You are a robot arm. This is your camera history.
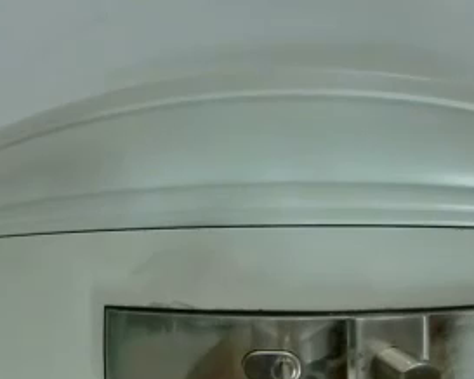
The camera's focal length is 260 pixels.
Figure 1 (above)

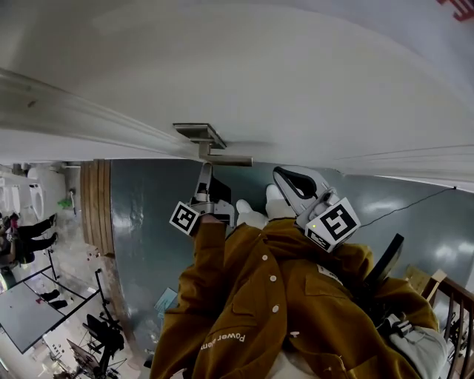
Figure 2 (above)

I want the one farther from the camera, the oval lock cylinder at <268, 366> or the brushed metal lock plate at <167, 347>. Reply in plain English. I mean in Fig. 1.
The brushed metal lock plate.
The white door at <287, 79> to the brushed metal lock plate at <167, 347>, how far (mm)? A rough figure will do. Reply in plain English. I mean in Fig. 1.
About 229mm, straight-line.
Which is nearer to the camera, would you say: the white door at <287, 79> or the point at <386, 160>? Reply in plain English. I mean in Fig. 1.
It looks like the point at <386, 160> is nearer.
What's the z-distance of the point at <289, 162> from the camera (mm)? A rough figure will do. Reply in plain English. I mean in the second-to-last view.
Close to 194mm.
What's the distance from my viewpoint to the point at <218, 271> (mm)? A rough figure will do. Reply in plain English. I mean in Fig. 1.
It's roughly 177mm from the lens.
